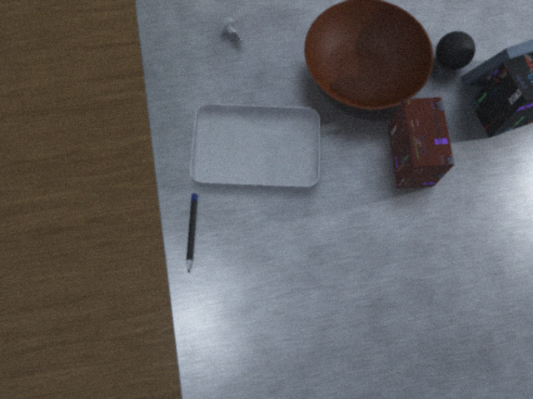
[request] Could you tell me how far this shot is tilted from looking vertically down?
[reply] About 18°.
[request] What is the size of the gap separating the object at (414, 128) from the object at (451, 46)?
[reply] About 3.7 in.
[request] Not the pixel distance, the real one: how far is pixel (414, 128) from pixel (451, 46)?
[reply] About 6.8 in.
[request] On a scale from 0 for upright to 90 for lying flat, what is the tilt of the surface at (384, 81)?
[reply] About 86°.
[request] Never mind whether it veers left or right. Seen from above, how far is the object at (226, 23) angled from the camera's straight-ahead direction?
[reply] About 37°.
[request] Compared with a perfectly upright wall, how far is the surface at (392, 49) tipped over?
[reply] About 53°.
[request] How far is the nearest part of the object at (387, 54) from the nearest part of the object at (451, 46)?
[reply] About 1.0 in.
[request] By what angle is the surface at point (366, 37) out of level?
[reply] About 36°.
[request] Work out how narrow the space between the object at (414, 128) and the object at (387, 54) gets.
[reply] About 0.2 in.
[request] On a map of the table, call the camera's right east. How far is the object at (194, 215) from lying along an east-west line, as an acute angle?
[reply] About 88°.
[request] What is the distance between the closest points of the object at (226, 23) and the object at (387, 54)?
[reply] About 4.2 in.
